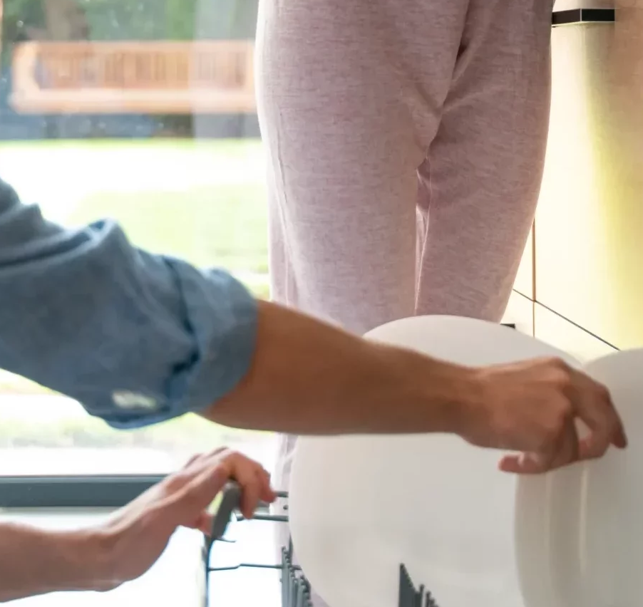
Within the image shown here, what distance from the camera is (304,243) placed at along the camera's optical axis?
4.96 ft

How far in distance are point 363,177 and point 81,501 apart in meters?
1.33

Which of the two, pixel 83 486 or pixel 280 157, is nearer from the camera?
pixel 280 157

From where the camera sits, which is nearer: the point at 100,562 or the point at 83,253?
the point at 83,253

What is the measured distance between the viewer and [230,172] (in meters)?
2.64

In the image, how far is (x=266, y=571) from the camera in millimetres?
2129

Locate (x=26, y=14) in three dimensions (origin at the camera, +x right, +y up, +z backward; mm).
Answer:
(-510, 499, -2580)

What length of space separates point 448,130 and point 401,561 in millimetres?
505

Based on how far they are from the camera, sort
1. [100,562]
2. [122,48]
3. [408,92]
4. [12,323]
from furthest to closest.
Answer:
[122,48] → [408,92] → [100,562] → [12,323]

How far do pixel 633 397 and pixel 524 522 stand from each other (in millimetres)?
129

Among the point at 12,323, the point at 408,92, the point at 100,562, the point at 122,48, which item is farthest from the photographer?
the point at 122,48

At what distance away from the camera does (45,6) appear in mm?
2582

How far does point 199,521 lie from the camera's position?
1.09 metres

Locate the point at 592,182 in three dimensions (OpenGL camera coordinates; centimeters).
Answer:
(31, 14, -174)

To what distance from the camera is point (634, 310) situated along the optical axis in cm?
156

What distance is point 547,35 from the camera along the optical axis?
1557 millimetres

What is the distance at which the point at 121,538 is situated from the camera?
1.10 meters

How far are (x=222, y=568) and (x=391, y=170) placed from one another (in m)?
0.48

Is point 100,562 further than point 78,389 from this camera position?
Yes

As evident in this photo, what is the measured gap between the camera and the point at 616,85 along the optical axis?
5.27 feet

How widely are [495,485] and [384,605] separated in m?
0.14

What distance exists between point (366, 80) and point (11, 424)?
1439mm

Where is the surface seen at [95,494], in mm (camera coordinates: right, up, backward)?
(-394, -333, -2642)
